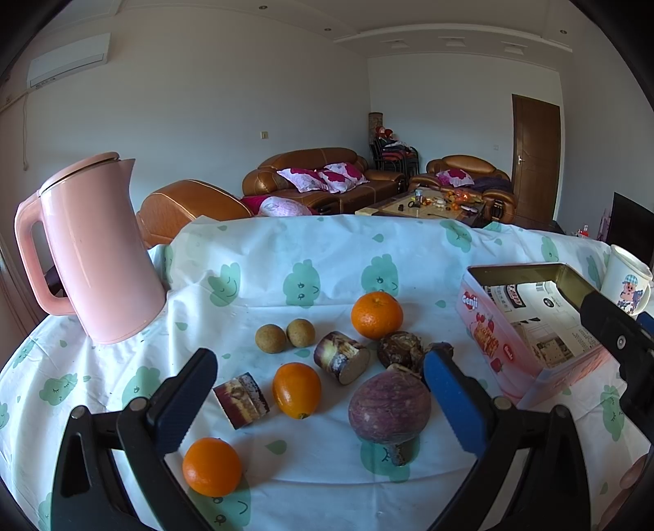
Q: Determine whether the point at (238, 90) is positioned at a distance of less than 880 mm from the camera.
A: no
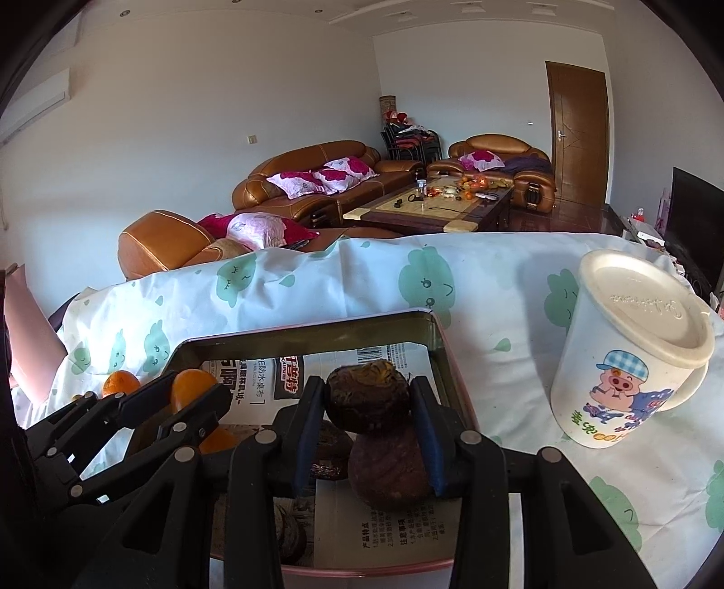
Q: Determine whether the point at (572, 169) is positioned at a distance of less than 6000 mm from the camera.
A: yes
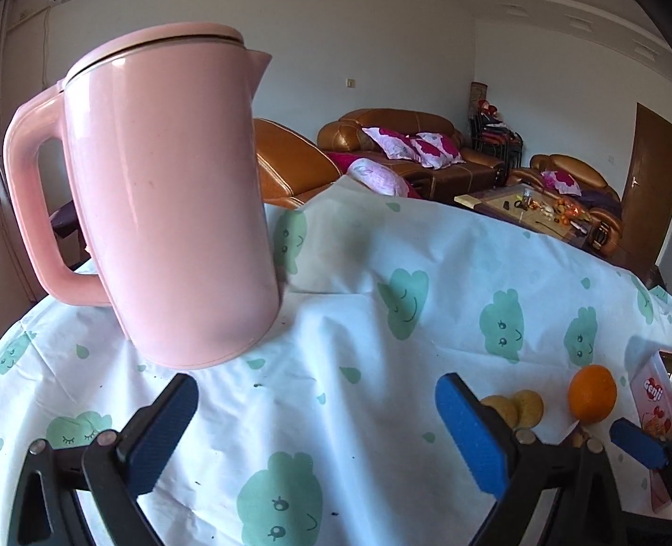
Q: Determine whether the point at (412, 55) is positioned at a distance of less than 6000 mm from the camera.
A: yes
